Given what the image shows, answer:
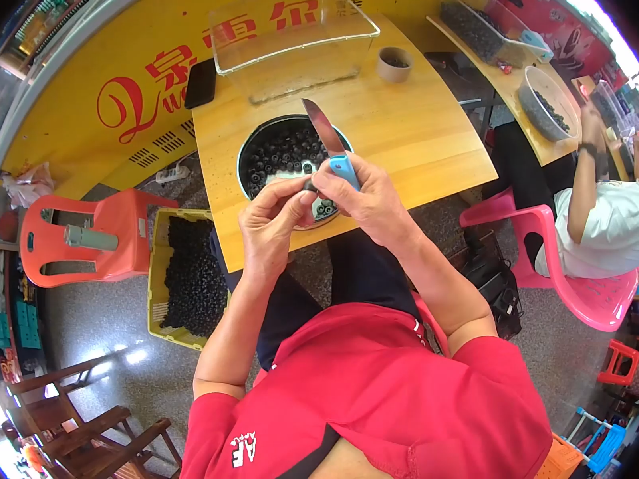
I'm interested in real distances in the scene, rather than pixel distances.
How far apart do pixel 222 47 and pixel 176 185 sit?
2.439 ft

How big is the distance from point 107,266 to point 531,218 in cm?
141.7

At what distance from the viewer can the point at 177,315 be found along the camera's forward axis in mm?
804

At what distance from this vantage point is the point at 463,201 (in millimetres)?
940

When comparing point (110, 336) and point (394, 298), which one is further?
point (110, 336)

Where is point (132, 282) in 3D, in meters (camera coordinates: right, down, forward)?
(-0.941, 0.207, 0.963)

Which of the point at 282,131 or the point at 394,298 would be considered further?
the point at 394,298

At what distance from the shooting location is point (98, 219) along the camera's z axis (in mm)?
691

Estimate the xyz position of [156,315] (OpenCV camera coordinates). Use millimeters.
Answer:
(-626, 286, 758)

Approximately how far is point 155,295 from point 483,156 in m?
1.108

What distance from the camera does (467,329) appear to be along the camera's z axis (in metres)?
0.284

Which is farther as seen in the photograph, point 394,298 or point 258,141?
point 394,298

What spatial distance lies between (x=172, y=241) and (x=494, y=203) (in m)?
1.209

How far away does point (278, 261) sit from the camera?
0.280 metres

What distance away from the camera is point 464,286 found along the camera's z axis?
11.54 inches

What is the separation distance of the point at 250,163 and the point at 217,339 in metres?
0.303

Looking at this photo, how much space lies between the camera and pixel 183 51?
1.424 feet

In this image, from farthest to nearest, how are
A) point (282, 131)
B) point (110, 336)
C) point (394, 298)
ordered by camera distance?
point (110, 336)
point (394, 298)
point (282, 131)

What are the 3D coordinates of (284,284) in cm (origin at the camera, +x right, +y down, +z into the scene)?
(-7.4, 9.4, 51.0)

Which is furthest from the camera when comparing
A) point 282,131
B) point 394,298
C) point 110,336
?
point 110,336

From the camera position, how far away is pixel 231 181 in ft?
1.457

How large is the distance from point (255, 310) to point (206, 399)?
0.158 metres

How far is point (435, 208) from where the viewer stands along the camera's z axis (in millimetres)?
955
